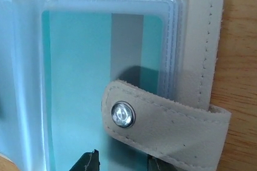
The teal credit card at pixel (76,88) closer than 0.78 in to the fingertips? no
